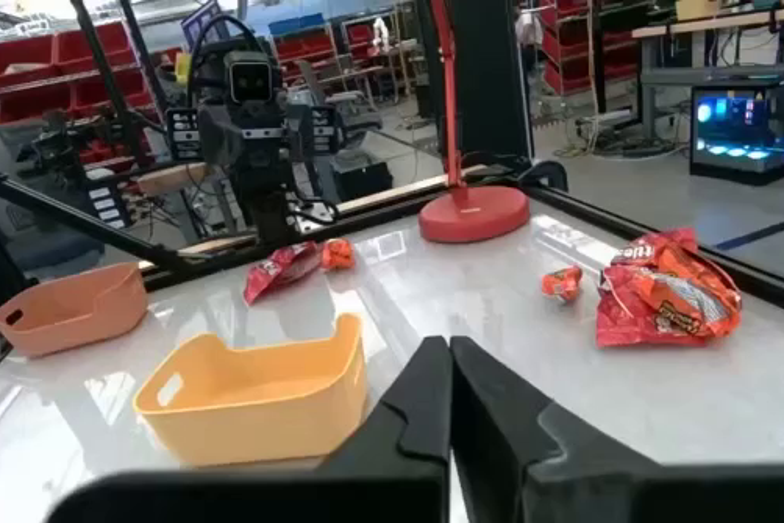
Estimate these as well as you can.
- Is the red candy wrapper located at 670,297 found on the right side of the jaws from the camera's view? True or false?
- True
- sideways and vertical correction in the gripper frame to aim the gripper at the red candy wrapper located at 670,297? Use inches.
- You'd move 7.3 inches right and 3.4 inches down.
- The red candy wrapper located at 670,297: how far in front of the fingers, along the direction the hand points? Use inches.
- 9.8 inches or so.
